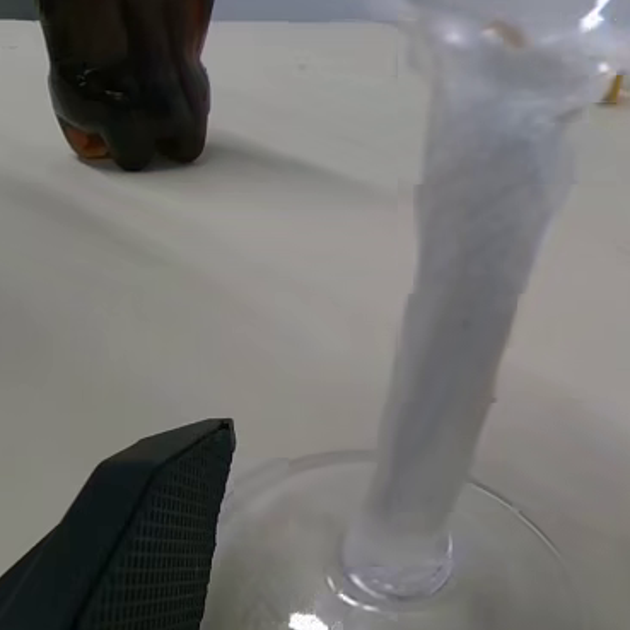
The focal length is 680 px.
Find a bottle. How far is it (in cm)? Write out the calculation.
Pixel: (127, 26)
Edges: (50, 68), (204, 68)
Span in the image = 204 − 50 = 154 px
Real span ≈ 6.4 cm
Distance from the camera = focal length × real span ÷ span in the image = 680 × 6.4 ÷ 154 = 28.3 cm
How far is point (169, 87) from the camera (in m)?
0.296
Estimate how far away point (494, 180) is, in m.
0.067
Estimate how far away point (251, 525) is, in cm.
13.1
